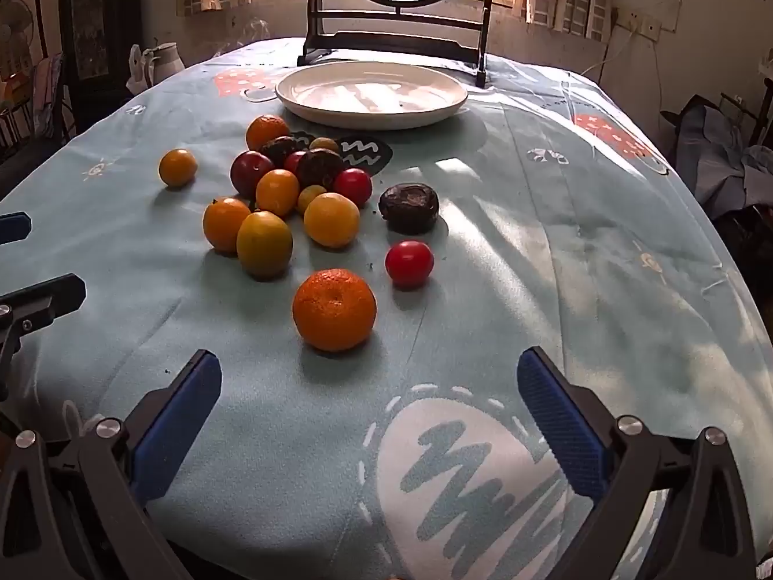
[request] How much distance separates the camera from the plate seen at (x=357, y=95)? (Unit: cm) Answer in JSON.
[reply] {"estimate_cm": 47.6}
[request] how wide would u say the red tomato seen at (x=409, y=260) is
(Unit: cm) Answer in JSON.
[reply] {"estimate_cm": 3.0}
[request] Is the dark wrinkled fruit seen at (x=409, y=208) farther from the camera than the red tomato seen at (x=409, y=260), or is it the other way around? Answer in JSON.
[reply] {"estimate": "dark wrinkled fruit"}
